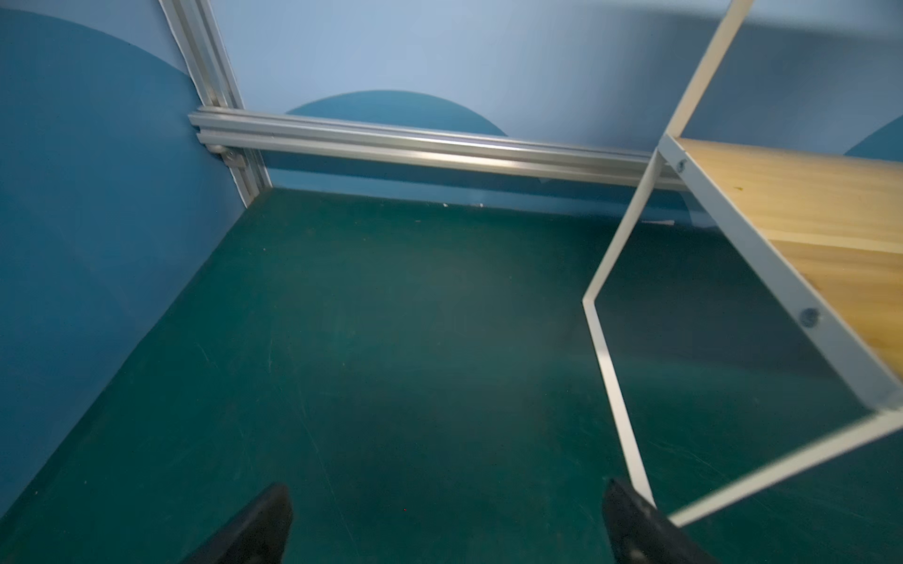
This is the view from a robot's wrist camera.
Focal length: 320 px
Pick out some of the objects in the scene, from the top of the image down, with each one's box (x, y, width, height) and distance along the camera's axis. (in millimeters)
silver aluminum rail: [159, 0, 112, 207]; 333 mm
silver aluminum rail: [189, 106, 497, 84]; 366 mm

